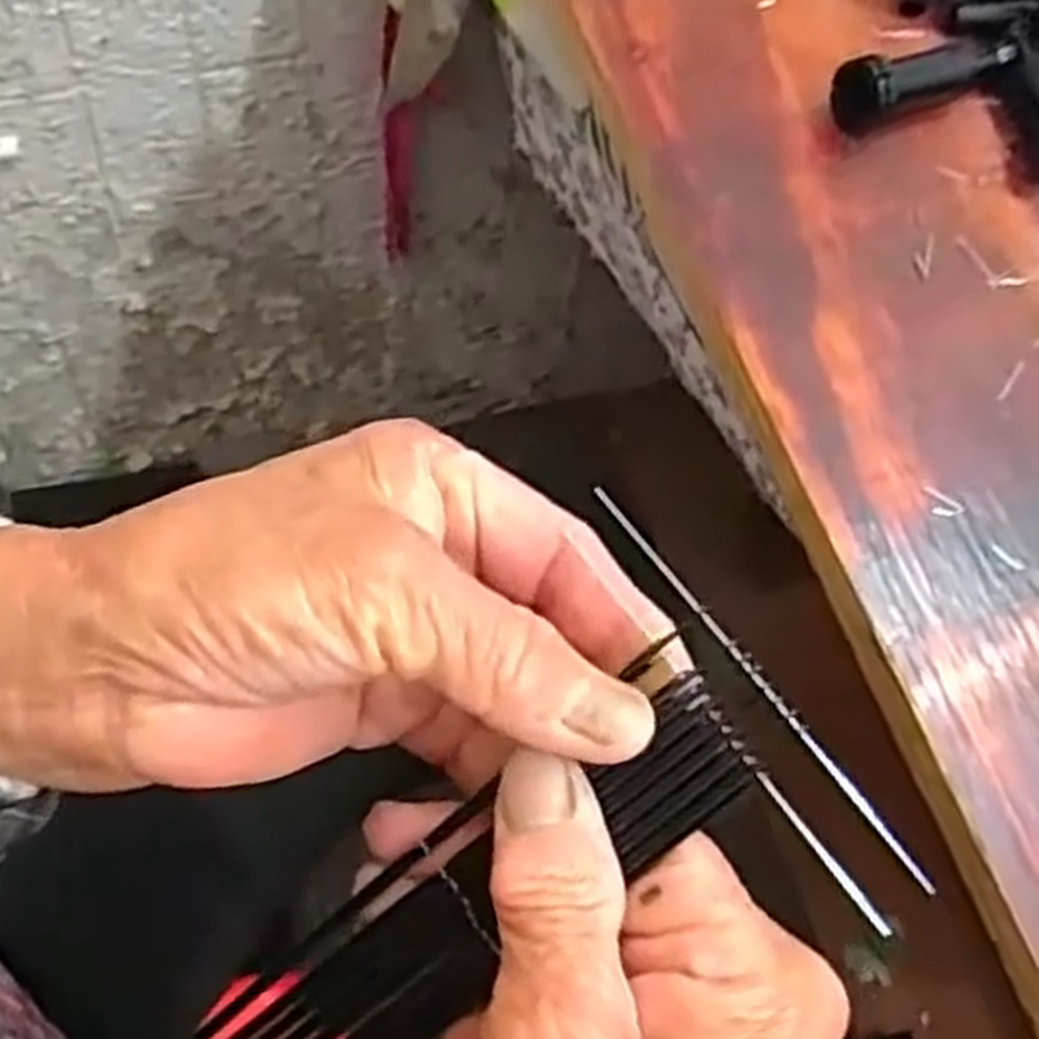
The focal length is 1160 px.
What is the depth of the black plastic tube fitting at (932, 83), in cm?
39.6
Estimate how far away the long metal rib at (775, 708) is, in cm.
22.1
